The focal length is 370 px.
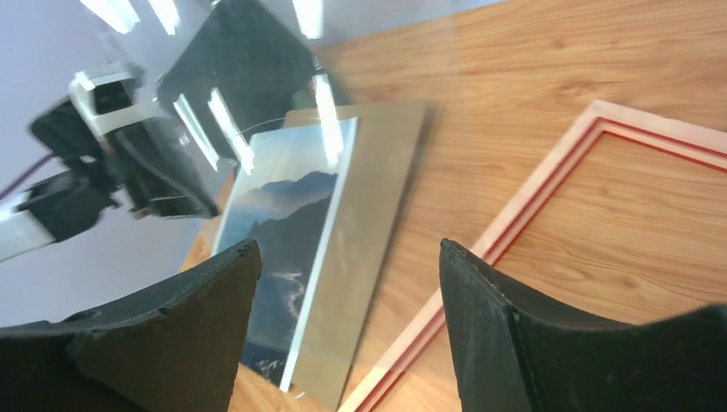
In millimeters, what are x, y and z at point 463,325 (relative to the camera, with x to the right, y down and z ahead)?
(31, 37, 110)

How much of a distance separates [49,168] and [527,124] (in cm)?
86.6

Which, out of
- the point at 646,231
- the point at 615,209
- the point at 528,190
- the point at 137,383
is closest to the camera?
the point at 137,383

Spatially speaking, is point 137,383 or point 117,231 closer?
point 137,383

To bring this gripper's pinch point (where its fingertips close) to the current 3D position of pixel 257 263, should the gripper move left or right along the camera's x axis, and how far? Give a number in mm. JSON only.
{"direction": "left", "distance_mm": 35}

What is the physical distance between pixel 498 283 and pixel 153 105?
1.291 ft

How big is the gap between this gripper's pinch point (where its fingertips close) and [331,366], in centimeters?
35.1

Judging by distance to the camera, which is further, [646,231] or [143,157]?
[143,157]

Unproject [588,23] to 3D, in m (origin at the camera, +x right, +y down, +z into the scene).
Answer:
(0.255, -0.201, 0.406)

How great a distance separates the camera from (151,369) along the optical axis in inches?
2.94

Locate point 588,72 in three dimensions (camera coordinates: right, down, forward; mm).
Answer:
(240, -138, 382)

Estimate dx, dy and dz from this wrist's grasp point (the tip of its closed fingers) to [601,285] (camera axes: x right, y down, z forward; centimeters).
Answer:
(20.4, 4.9, 15.0)

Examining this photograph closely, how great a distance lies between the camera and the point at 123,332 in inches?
2.60

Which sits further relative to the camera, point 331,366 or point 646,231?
point 331,366

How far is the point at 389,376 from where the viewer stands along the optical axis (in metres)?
0.39

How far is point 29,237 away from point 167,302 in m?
0.46

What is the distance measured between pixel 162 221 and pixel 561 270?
849 mm

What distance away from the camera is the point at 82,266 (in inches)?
31.04

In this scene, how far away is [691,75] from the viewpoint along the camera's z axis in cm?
31.6

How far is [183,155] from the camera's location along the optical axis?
38.3 centimetres

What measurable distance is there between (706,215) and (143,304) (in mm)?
362

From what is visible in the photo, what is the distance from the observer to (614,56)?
370mm

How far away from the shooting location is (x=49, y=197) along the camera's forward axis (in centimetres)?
40.4

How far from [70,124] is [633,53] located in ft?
1.91

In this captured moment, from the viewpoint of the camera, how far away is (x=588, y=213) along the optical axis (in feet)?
1.07

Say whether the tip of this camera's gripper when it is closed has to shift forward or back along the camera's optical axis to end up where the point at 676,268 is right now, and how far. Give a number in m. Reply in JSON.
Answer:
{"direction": "forward", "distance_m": 0.122}

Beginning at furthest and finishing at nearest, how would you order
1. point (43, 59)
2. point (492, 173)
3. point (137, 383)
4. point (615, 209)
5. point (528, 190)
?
point (43, 59) > point (492, 173) > point (528, 190) > point (615, 209) > point (137, 383)
